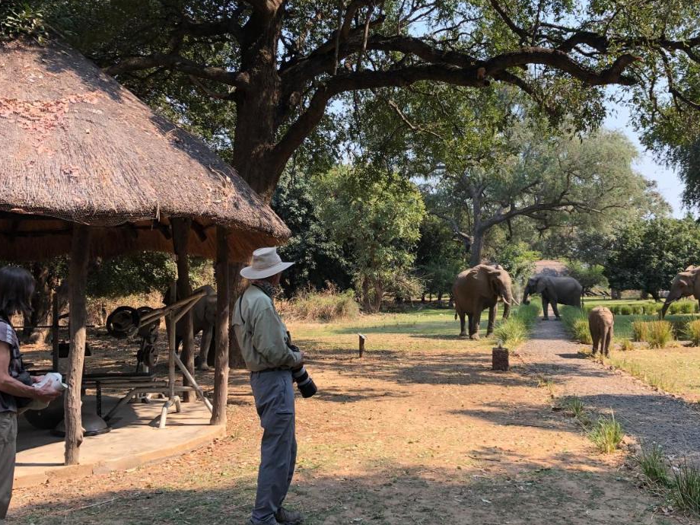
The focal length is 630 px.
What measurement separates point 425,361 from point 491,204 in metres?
28.2

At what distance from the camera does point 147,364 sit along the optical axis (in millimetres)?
9204

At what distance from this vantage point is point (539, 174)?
37336 mm

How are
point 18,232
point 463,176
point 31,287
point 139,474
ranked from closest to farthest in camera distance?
point 31,287 < point 139,474 < point 18,232 < point 463,176

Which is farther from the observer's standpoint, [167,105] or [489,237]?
[489,237]

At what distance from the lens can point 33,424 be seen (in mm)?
7585

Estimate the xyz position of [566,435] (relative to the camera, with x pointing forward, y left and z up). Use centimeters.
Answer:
(766, -264, -211)

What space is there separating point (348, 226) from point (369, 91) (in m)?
14.6

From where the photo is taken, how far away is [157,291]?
21.4 metres

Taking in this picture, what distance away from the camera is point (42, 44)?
7575mm

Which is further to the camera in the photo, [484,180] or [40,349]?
[484,180]

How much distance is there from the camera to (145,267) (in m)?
18.9

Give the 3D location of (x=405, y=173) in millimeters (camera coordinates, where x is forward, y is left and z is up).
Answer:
(17749, -1566, 2509)

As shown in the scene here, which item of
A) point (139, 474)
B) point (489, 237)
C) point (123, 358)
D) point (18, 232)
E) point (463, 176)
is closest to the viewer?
point (139, 474)

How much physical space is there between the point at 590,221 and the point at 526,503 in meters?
35.5

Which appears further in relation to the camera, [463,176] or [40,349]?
[463,176]

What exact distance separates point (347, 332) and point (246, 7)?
12.6m

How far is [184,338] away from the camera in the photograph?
10816 mm

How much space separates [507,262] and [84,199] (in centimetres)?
3810

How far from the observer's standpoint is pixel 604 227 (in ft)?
123

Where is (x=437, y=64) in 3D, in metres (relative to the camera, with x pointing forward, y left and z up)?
(12.56, -1.75, 3.98)

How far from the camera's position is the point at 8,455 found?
13.0ft

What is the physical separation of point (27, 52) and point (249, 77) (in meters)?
5.60
